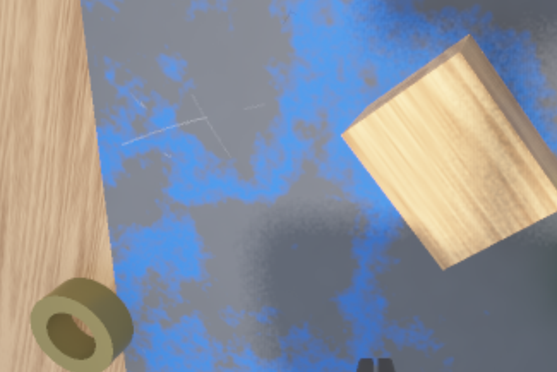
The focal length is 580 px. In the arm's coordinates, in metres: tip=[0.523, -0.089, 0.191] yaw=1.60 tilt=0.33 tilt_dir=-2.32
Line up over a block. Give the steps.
Block: at (458, 155)
Spot straight below the gripper: (437, 184)
Gap right in the picture: about 0.007 m
Gap up in the picture: about 0.012 m
Picture right, in the arm's axes = (cos(yaw), sin(yaw)) = (cos(1.60), sin(1.60)) = (-0.029, 1.000)
Picture up, in the arm's axes = (-sin(yaw), cos(yaw)) = (-1.000, -0.029)
Move = gap right * picture right + gap up * picture up = 0.007 * (-0.029, 1.000) + 0.012 * (-1.000, -0.029) = (-0.012, 0.007) m
Goal = tip + move = (0.523, -0.089) + (-0.012, 0.007) = (0.511, -0.082) m
Distance to move = sqrt((-0.012)^2 + 0.007^2) = 0.014 m
Lined up already (within 0.02 m)? 0.014 < 0.02, so yes
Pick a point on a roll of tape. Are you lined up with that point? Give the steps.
Roll of tape: at (69, 335)
Spot straight below the gripper: (437, 184)
Gap right in the picture: about -0.221 m
Gap up in the picture: about -0.131 m
Picture right, in the arm's axes = (cos(yaw), sin(yaw)) = (cos(1.60), sin(1.60)) = (-0.029, 1.000)
Picture up, in the arm's axes = (-sin(yaw), cos(yaw)) = (-1.000, -0.029)
Move = gap right * picture right + gap up * picture up = -0.221 * (-0.029, 1.000) + (-0.131) * (-1.000, -0.029) = (0.137, -0.217) m
Goal = tip + move = (0.523, -0.089) + (0.137, -0.217) = (0.660, -0.306) m
Distance to move = sqrt(0.137^2 + (-0.217)^2) = 0.257 m
Lined up (within 0.02 m)? 0.257 >= 0.02, so no
